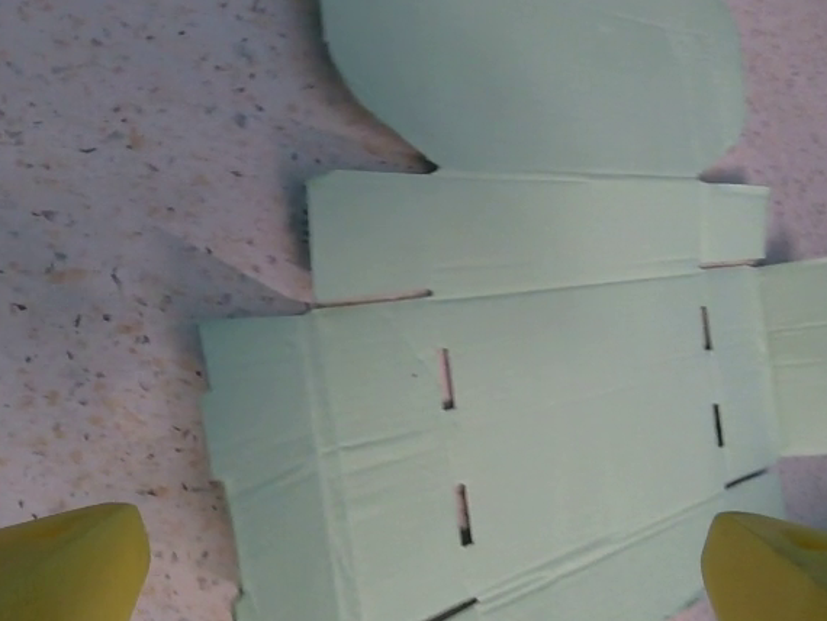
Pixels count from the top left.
> I need to line up with the paper box @ x=533, y=389. How far sideways?
0.039 meters to the right
> How far forward along the tool axis does the paper box @ x=533, y=389 sit relative to the gripper's fingertips?
0.108 meters
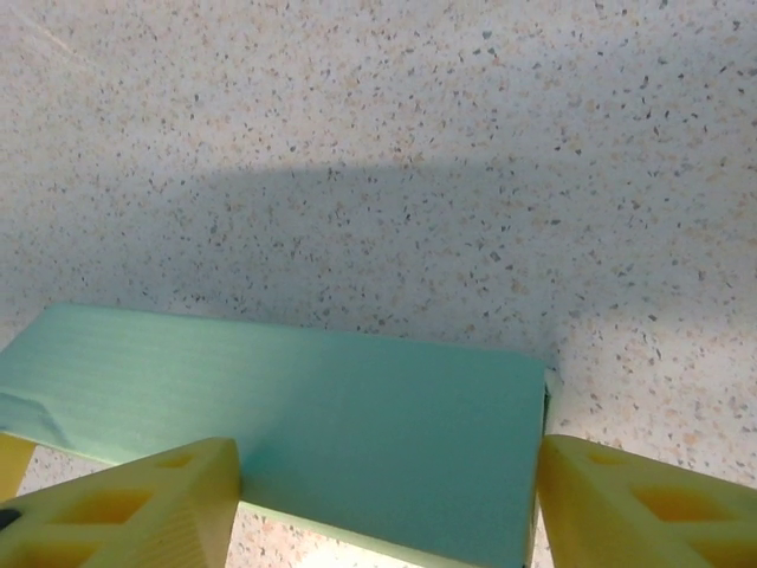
> I need to line up with the box @ x=296, y=414. How far sideways?
0.020 meters to the left
> How far forward along the tool axis does the box @ x=296, y=414 sit relative to the gripper's fingertips?
0.011 meters
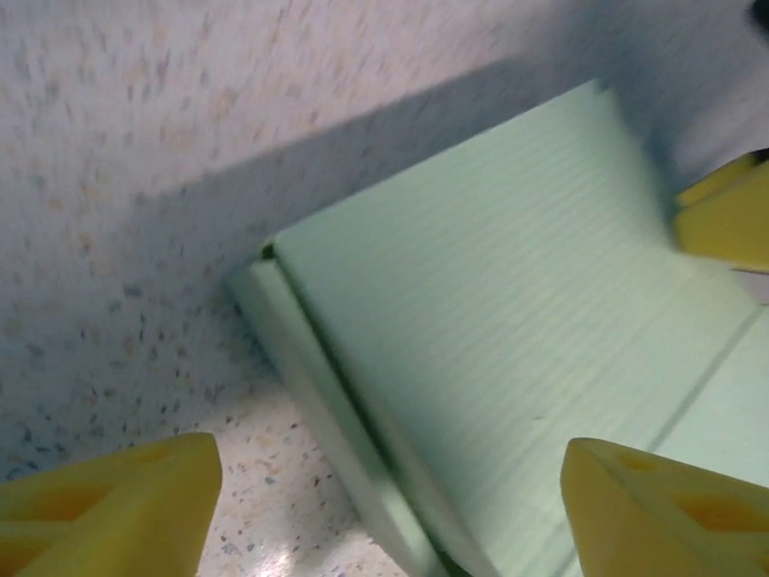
> I need to line up with the box @ x=505, y=313. How far sideways?
0.030 meters to the right
> How far forward along the tool axis does the box @ x=505, y=313 sit relative to the gripper's fingertips?
0.042 meters
